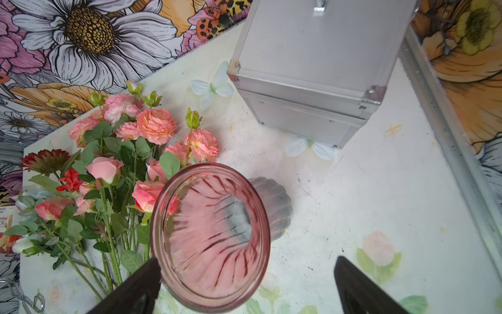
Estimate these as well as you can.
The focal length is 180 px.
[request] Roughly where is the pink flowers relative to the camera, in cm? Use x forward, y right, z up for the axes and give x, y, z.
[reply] (34.3, -17.9, 6.9)
